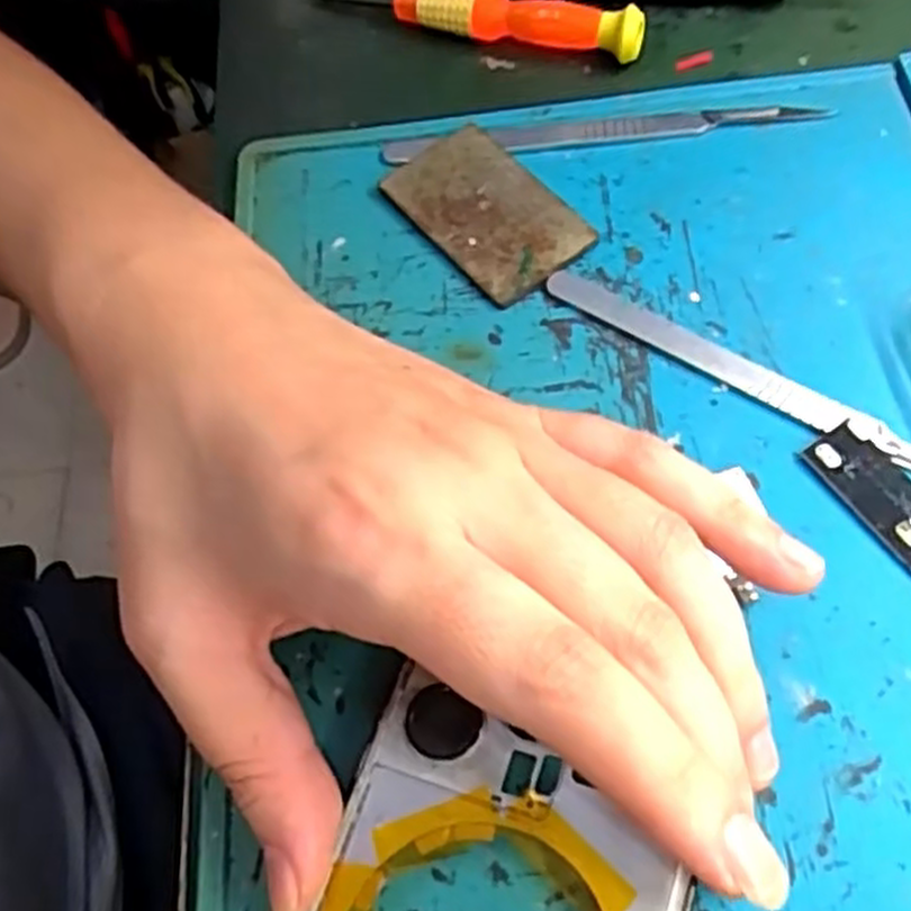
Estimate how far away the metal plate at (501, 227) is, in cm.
26.2
